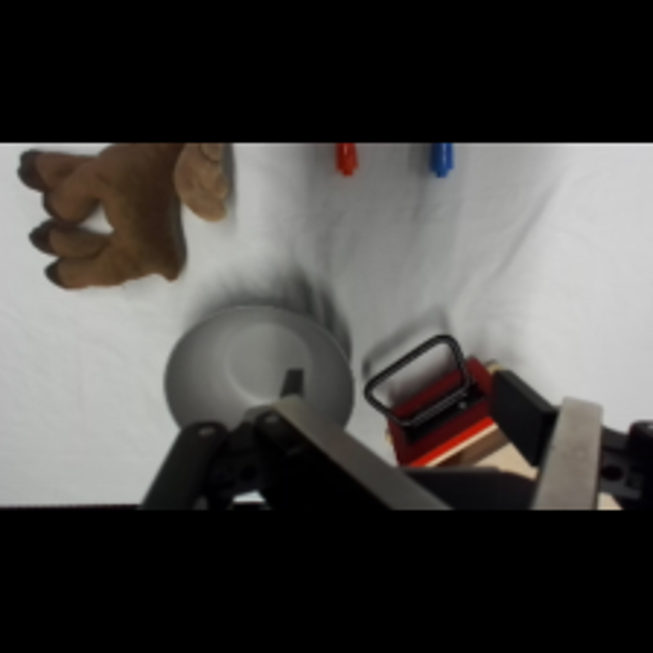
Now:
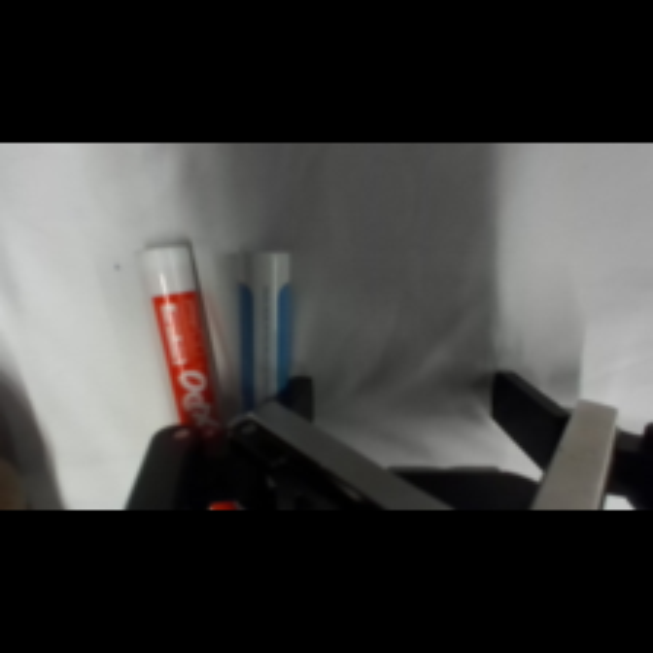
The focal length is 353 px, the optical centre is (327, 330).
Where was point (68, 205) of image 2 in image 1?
out of view
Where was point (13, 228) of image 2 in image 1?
out of view
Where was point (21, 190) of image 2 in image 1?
out of view
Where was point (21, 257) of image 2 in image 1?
out of view
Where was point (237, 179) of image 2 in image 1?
out of view
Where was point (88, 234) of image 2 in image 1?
out of view
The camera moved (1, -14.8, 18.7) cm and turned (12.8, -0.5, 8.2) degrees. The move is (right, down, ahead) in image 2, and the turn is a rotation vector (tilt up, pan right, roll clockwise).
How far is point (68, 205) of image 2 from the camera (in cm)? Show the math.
Same point in image 1: out of view, so can't triangulate
Estimated depth ≈ 12.8 cm
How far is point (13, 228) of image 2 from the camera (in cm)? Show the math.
Same point in image 1: out of view, so can't triangulate
Estimated depth ≈ 12.8 cm
